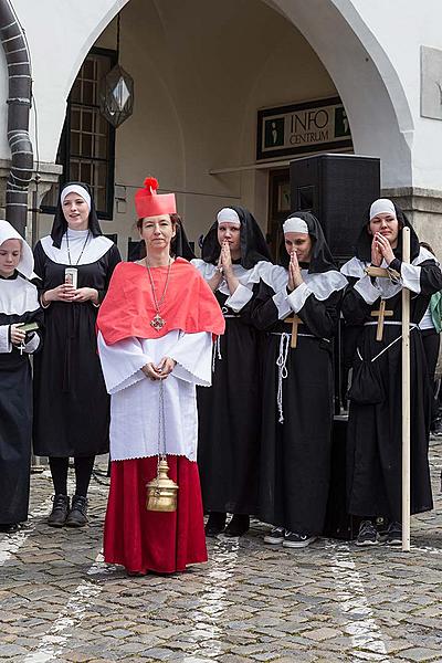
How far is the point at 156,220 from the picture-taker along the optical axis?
6.63 meters

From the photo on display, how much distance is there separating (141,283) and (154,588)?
1.56m

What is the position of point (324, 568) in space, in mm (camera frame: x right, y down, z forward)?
(541, 1241, 6750)

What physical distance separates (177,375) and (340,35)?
271 inches

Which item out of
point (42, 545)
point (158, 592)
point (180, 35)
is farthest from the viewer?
point (180, 35)

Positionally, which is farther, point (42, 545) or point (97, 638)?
point (42, 545)

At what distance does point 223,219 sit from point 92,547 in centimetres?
206

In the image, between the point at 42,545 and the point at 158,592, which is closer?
the point at 158,592

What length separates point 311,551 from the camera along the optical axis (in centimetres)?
723

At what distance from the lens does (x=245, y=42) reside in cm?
1593

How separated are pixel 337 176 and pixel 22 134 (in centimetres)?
291

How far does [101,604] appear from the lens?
5867 millimetres

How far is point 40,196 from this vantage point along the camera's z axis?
1044 centimetres

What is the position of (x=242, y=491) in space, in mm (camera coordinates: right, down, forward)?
(126, 937, 7566)

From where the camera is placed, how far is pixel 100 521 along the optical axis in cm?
806

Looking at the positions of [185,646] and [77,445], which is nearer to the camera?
[185,646]

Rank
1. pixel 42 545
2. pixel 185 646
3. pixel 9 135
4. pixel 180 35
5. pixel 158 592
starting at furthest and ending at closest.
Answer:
1. pixel 180 35
2. pixel 9 135
3. pixel 42 545
4. pixel 158 592
5. pixel 185 646

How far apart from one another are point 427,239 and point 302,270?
18.3 feet

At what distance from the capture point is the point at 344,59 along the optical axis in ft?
41.7

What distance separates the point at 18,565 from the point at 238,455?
4.96ft

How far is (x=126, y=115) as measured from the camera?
45.6 feet

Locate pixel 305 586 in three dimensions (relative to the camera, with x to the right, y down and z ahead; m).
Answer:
(0.41, 1.24, 6.30)

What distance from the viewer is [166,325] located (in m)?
6.61
